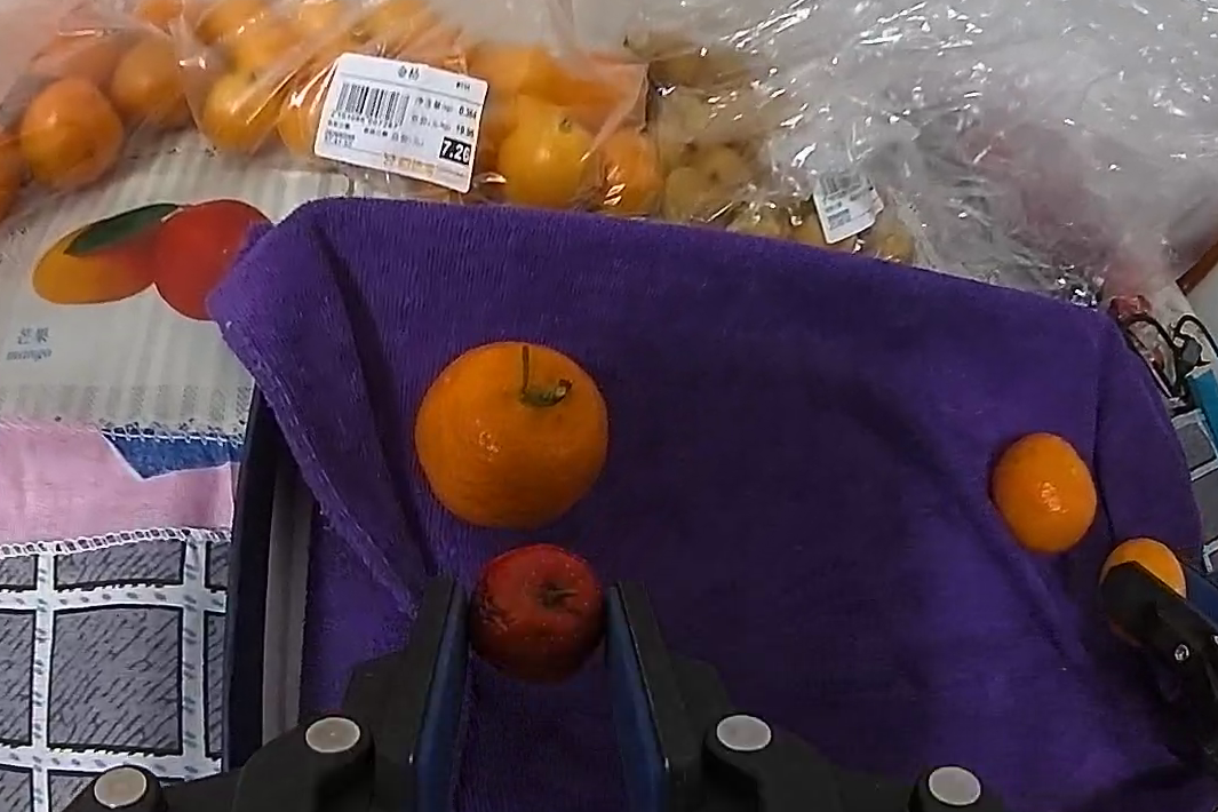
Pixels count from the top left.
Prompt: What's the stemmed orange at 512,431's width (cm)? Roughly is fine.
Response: Around 4 cm, I'd say.

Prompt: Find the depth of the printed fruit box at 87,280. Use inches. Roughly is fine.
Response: It's about 7 in away.

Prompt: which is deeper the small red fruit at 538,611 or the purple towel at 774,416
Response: The purple towel, by depth.

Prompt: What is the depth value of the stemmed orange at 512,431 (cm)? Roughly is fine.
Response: The depth is 14 cm.

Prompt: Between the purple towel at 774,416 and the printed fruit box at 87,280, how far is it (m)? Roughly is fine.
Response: Roughly 0.22 m.

